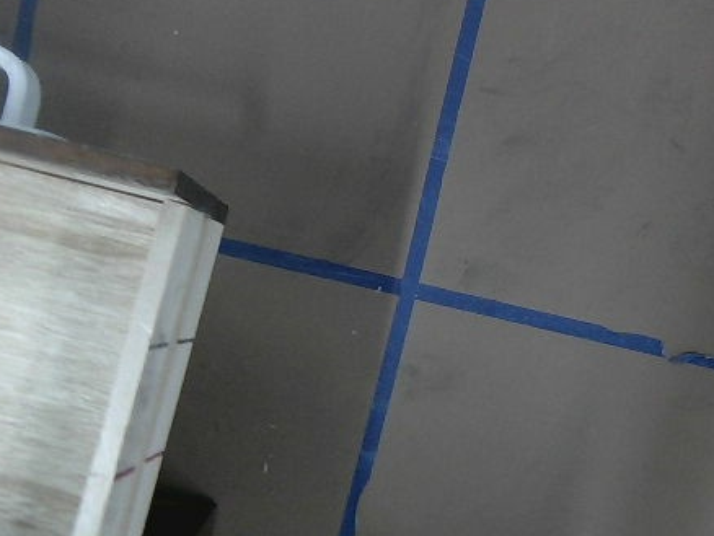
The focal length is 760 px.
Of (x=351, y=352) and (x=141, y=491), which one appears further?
(x=351, y=352)

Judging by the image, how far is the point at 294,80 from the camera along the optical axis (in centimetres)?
43.9

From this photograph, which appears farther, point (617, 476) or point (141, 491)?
point (617, 476)

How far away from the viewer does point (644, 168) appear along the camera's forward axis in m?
0.424

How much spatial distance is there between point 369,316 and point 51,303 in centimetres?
17.4

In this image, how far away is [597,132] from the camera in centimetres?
42.5

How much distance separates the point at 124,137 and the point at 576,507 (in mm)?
344

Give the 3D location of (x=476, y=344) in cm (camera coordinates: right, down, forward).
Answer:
(7.1, 4.5, 44.1)

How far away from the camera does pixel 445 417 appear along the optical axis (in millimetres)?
446

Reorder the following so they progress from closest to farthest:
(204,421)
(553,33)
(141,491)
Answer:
(141,491)
(553,33)
(204,421)

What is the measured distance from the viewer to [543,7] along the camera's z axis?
16.66 inches

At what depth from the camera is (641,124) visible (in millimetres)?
423

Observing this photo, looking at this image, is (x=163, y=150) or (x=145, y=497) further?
(x=163, y=150)

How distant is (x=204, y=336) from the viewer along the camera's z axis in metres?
0.456

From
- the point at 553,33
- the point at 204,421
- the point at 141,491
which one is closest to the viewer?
the point at 141,491

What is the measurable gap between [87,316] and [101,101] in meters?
0.159

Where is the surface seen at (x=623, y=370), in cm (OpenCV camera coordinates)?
(15.7, 6.0, 43.4)

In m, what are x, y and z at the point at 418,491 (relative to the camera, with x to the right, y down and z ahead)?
(0.037, 0.136, 0.451)

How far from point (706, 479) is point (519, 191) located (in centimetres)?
20.8

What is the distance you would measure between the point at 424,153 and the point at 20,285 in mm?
219

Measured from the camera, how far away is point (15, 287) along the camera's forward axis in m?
0.348

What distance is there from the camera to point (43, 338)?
346 millimetres

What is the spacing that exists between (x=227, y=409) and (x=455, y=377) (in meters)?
0.138
